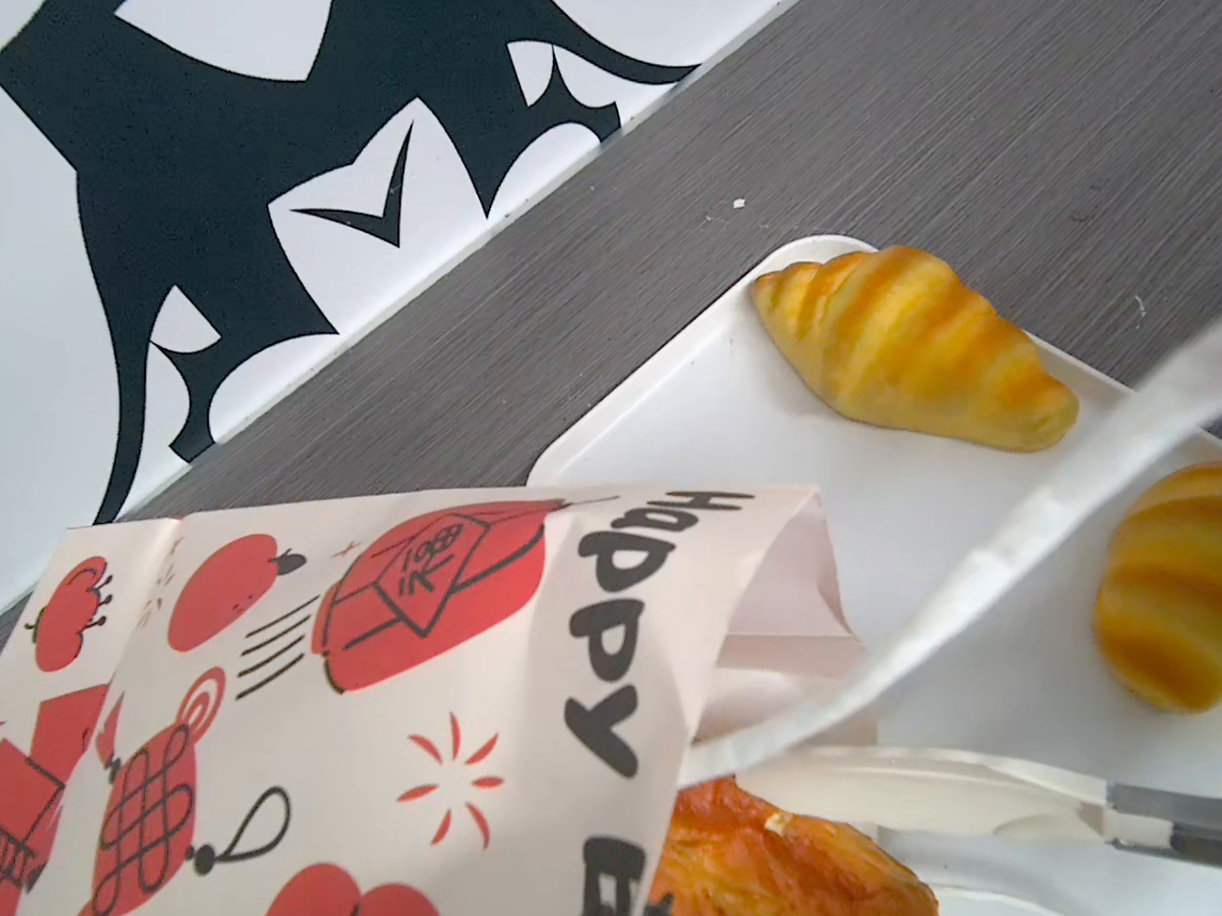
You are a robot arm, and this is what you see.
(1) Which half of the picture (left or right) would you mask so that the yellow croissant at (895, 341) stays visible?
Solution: left
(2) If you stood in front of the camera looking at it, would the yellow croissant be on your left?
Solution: yes
